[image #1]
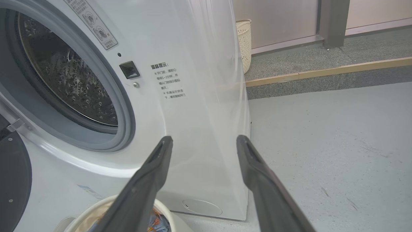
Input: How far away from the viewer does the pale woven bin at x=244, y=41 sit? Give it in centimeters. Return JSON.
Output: {"value_cm": 80.1}
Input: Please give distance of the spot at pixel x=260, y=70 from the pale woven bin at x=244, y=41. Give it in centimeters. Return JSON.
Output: {"value_cm": 19.8}
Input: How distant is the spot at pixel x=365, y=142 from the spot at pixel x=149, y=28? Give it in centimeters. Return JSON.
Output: {"value_cm": 75.7}
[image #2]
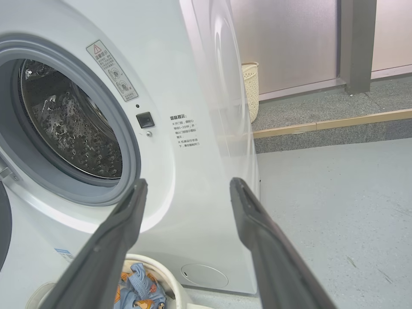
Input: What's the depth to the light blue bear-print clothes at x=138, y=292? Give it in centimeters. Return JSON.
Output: {"value_cm": 38.3}
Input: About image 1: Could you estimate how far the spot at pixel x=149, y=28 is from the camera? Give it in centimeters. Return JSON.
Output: {"value_cm": 16.5}
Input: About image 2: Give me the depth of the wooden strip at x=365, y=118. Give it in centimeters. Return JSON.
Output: {"value_cm": 85.6}
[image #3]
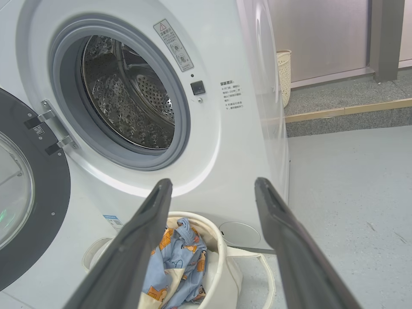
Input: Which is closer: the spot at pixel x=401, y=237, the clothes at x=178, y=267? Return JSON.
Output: {"value": "clothes at x=178, y=267"}
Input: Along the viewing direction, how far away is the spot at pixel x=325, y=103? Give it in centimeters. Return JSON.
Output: {"value_cm": 98.6}
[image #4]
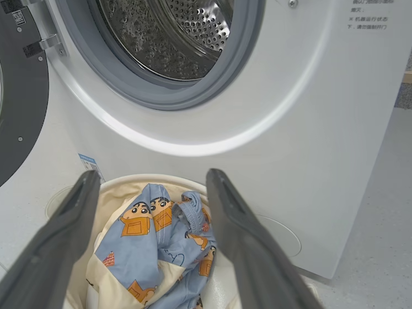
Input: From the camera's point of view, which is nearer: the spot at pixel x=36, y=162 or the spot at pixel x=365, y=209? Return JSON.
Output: {"value": "spot at pixel x=365, y=209"}
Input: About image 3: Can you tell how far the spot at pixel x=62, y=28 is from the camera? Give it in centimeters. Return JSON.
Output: {"value_cm": 39.1}
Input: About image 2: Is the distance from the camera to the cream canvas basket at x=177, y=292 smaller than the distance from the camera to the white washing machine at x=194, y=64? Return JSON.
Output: {"value": false}
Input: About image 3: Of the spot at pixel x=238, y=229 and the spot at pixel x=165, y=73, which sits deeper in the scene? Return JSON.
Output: {"value": "spot at pixel x=238, y=229"}
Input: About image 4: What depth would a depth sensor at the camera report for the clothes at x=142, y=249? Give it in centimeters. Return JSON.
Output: {"value_cm": 33.8}
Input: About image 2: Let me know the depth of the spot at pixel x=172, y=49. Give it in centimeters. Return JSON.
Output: {"value_cm": 22.6}
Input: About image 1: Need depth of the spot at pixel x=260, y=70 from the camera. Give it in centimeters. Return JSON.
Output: {"value_cm": 92.0}
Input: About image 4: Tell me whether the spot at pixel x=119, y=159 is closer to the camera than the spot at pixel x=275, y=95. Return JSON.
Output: {"value": false}
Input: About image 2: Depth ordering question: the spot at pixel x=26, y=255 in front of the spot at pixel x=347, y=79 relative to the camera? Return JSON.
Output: {"value": true}
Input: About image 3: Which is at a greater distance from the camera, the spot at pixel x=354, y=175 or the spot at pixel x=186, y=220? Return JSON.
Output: {"value": "spot at pixel x=354, y=175"}
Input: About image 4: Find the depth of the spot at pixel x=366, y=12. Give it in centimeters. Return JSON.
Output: {"value_cm": 24.2}
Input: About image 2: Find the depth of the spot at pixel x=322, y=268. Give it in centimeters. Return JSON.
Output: {"value_cm": 54.3}
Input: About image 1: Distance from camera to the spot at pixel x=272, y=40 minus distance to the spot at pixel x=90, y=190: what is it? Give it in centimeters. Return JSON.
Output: {"value_cm": 43.4}
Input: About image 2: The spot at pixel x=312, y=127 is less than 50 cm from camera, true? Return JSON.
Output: {"value": false}
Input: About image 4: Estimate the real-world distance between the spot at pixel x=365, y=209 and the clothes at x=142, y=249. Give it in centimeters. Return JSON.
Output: {"value_cm": 50.9}
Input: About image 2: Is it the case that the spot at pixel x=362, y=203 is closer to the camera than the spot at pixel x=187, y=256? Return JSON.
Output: {"value": false}
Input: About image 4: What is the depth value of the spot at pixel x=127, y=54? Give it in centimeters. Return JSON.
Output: {"value_cm": 50.6}
